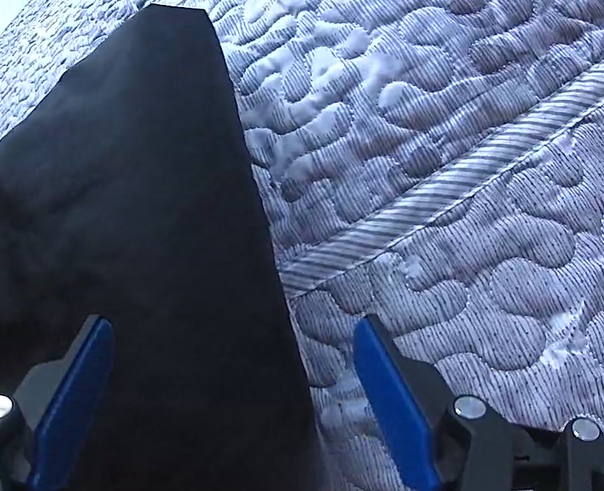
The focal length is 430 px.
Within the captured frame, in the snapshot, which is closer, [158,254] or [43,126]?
[158,254]

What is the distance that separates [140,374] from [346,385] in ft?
0.261

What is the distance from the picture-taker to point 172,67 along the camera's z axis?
0.184 metres

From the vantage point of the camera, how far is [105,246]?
161mm

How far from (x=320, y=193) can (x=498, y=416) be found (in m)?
0.129

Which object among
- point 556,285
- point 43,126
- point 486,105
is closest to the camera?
point 556,285

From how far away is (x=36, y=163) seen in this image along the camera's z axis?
0.191 meters

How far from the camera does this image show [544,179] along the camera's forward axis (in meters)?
0.150

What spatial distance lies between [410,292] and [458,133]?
2.68 inches

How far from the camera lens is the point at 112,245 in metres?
0.161

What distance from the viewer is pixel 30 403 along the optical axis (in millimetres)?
73

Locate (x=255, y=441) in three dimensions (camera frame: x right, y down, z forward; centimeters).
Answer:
(-1.5, 7.1, 14.4)

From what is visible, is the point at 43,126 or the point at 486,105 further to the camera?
the point at 43,126

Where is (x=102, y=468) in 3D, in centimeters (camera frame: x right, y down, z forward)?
(-7.6, 9.2, 14.3)

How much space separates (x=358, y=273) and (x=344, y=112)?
72 mm

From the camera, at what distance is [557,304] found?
13.8 cm

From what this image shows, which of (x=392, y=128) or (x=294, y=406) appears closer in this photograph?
(x=294, y=406)

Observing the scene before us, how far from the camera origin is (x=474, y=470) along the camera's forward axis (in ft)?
0.210

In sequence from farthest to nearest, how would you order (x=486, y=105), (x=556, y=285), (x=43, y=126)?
(x=43, y=126) → (x=486, y=105) → (x=556, y=285)

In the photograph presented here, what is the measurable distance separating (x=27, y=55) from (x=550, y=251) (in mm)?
562

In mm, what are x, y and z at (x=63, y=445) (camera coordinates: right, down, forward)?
(-48, 44, 73)

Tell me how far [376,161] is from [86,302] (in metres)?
0.137

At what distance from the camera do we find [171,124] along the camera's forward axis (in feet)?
0.566
